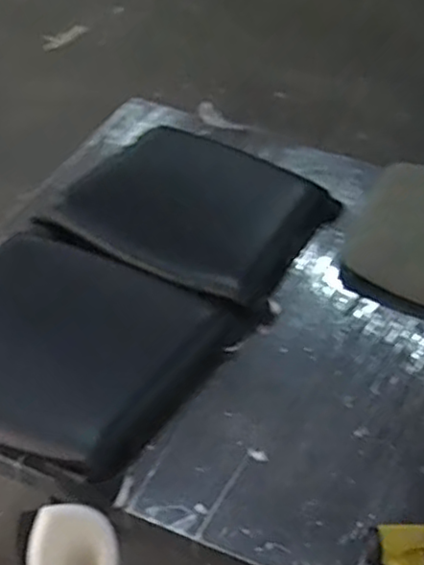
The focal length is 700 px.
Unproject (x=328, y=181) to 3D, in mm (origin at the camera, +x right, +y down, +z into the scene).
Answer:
(278, -235, 1684)

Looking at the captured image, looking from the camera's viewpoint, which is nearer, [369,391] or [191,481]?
[191,481]

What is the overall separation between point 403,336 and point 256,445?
0.384 metres

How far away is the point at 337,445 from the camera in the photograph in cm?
113.5

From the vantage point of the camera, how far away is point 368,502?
1.045 metres

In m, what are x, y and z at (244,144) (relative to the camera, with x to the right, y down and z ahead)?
(0.081, -0.333, 1.764)

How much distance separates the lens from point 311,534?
1.010m

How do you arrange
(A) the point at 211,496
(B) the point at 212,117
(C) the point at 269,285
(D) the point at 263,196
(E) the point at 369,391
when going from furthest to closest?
(B) the point at 212,117
(D) the point at 263,196
(C) the point at 269,285
(E) the point at 369,391
(A) the point at 211,496

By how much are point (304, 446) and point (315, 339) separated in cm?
23.9

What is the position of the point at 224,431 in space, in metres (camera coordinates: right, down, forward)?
(0.022, 0.251, 1.158)

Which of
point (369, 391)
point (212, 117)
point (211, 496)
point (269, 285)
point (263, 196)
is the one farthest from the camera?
point (212, 117)

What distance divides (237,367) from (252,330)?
10.7cm

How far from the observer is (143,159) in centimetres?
174.6

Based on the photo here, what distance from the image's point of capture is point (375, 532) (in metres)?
0.974

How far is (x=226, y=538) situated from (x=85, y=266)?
0.605 metres

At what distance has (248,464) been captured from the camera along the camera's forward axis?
1.099 metres

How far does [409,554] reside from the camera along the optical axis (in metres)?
0.941

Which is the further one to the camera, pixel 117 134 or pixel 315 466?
pixel 117 134

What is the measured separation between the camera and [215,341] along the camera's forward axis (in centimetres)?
130.7

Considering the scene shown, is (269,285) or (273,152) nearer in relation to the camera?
(269,285)

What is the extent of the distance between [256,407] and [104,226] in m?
0.811

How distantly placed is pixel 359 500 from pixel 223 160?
883 mm

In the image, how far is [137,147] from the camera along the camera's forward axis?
1.742 meters
